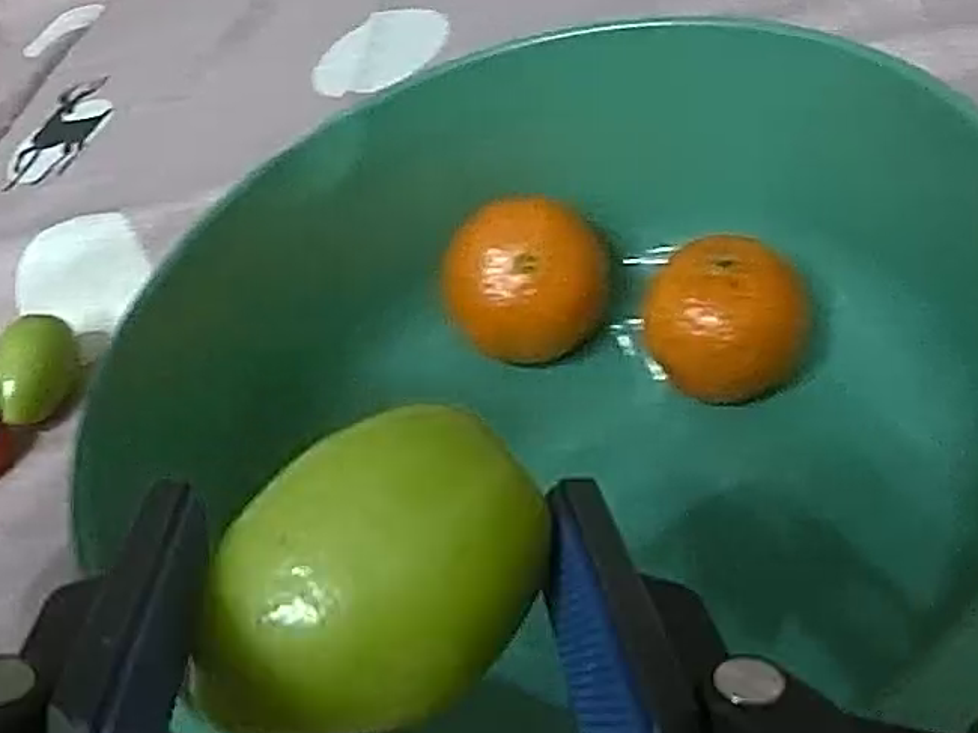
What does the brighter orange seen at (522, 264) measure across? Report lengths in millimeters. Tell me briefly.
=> About 46 millimeters, judging by the image.
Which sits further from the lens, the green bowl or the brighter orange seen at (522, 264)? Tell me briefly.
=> The brighter orange is farther.
